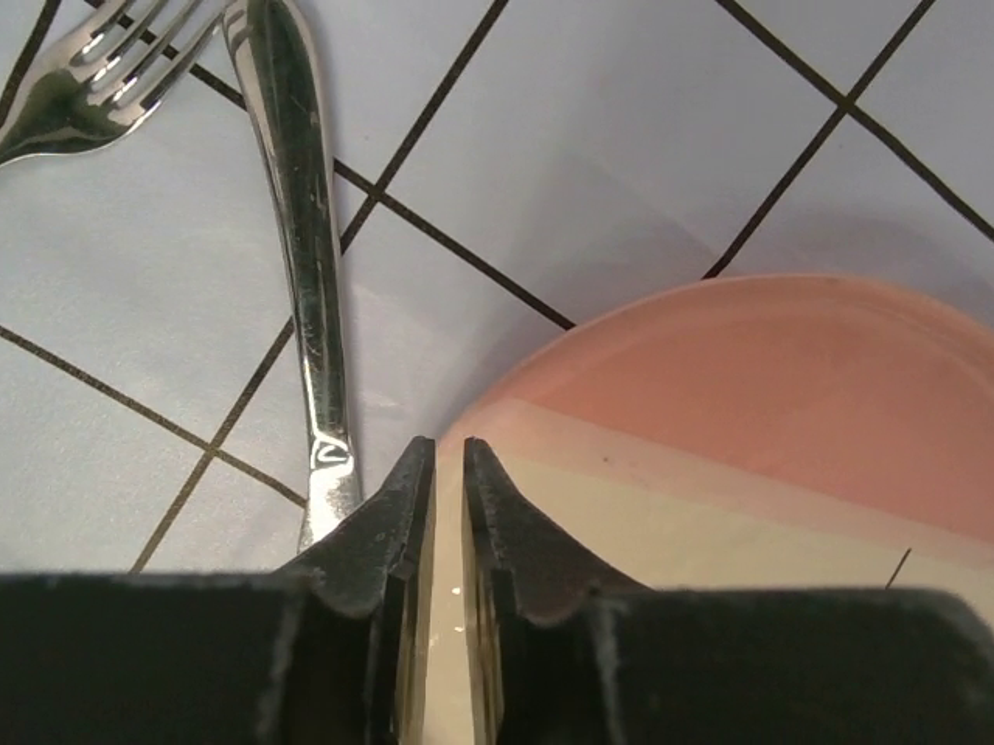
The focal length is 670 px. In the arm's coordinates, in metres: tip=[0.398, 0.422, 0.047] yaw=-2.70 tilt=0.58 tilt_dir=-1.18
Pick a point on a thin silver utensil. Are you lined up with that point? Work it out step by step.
Thin silver utensil: at (269, 39)
Where the gripper would land: (445, 398)
Gap right in the image ≈ -0.039 m
Gap up in the image ≈ 0.087 m
Image right, in the arm's axes = (cos(yaw), sin(yaw)) = (cos(-2.70), sin(-2.70)) = (-0.904, -0.427)
Image up, in the arm's axes = (-sin(yaw), cos(yaw)) = (0.427, -0.904)
Move = gap right × image right + gap up × image up = -0.039 × (-0.904, -0.427) + 0.087 × (0.427, -0.904) = (0.072, -0.062) m
Goal = tip + move = (0.398, 0.422) + (0.072, -0.062) = (0.470, 0.360) m
Length of the move = √(0.072² + (-0.062)²) = 0.095 m
Lined up (within 0.02 m)? 0.095 ≥ 0.02, so no
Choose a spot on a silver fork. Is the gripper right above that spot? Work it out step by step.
Silver fork: at (86, 97)
Where the gripper would land: (445, 398)
Gap right in the image ≈ -0.083 m
Gap up in the image ≈ 0.076 m
Image right, in the arm's axes = (cos(yaw), sin(yaw)) = (cos(-2.70), sin(-2.70)) = (-0.904, -0.427)
Image up, in the arm's axes = (-sin(yaw), cos(yaw)) = (0.427, -0.904)
Move = gap right × image right + gap up × image up = -0.083 × (-0.904, -0.427) + 0.076 × (0.427, -0.904) = (0.107, -0.033) m
Goal = tip + move = (0.398, 0.422) + (0.107, -0.033) = (0.505, 0.389) m
Length of the move = √(0.107² + (-0.033)²) = 0.112 m
Lined up (within 0.02 m)? 0.112 ≥ 0.02, so no
